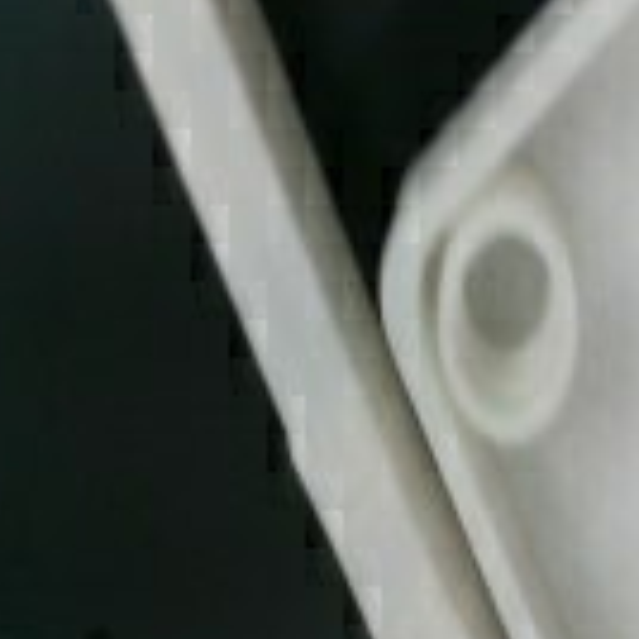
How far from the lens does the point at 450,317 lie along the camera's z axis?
180 mm

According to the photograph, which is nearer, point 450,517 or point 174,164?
point 450,517

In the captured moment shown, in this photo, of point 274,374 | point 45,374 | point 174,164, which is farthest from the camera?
point 45,374

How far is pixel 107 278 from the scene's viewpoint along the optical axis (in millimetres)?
232

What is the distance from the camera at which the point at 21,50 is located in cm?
22.5

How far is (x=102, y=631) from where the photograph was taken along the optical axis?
256 millimetres

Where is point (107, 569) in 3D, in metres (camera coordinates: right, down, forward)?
(-0.068, 0.045, 0.251)

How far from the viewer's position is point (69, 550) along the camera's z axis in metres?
0.25

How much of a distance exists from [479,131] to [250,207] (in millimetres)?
57

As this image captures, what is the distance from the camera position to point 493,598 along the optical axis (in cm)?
20.2

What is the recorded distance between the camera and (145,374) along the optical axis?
0.771 feet

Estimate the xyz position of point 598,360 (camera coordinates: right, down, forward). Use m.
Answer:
(0.076, 0.006, 0.199)

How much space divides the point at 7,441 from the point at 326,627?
10.7 centimetres

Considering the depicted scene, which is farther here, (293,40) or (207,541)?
(207,541)

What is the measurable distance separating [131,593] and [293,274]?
100mm

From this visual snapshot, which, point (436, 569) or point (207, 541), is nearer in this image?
point (436, 569)

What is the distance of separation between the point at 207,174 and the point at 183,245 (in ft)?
0.13

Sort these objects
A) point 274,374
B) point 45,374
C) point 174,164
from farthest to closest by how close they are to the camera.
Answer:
point 45,374
point 174,164
point 274,374

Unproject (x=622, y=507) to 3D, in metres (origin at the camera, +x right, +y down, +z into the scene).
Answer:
(0.085, 0.030, 0.205)

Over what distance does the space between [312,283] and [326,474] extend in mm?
29

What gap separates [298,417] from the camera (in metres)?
0.19

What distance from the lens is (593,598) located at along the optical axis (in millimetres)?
211

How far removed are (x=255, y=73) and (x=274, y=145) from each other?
12 mm
